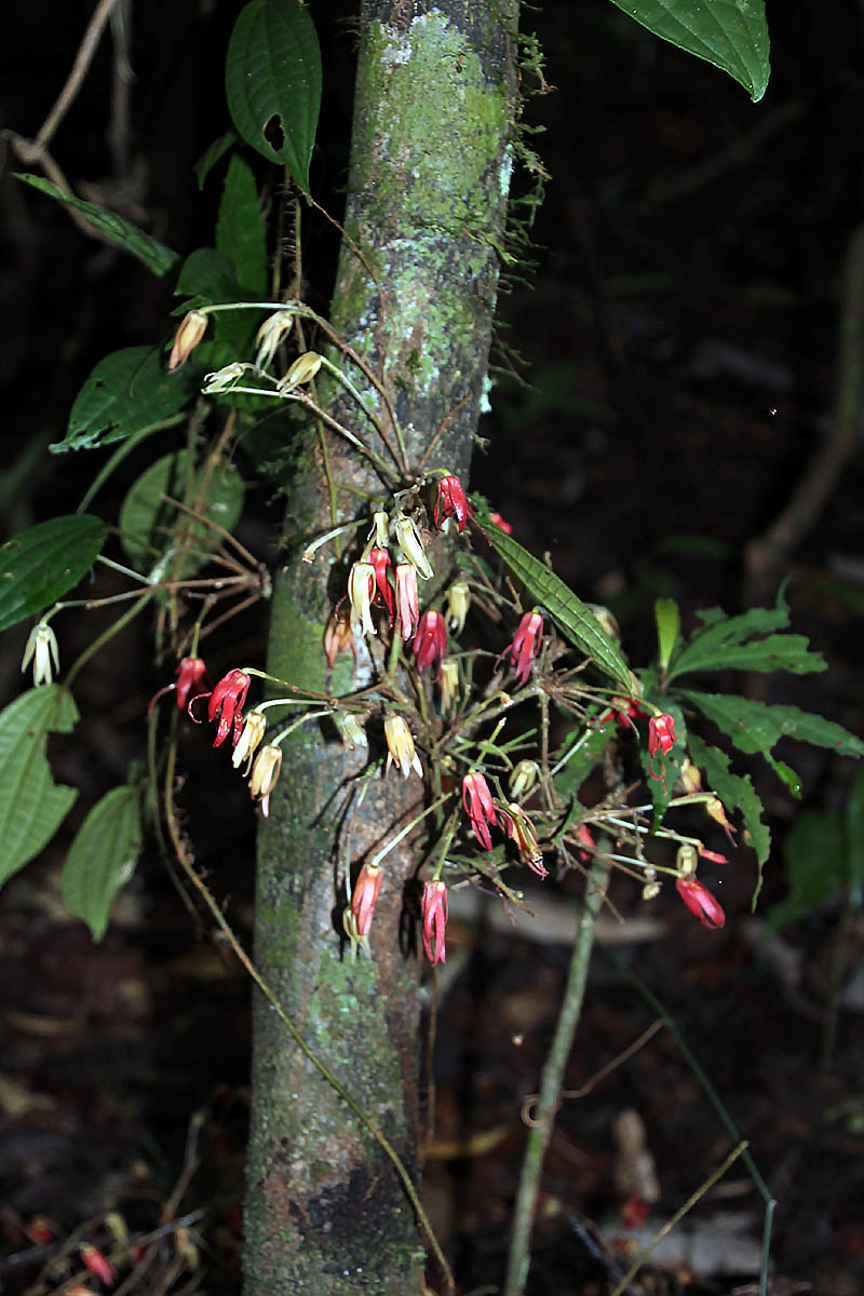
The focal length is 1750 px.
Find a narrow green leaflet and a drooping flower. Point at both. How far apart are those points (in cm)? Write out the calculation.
Narrow green leaflet: pixel (563, 607), depth: about 64.7 cm
Drooping flower: pixel (480, 808), depth: about 66.1 cm
Difference across the image: about 8.1 cm
Depth difference = 66.1 - 64.7 = 1.4 cm
Distance = sqrt(difference across the image^2 + depth difference^2) = sqrt(8.1^2 + 1.4^2) = 8.2 cm
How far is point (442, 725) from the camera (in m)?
0.714
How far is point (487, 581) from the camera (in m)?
0.729
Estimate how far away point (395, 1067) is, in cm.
72.5
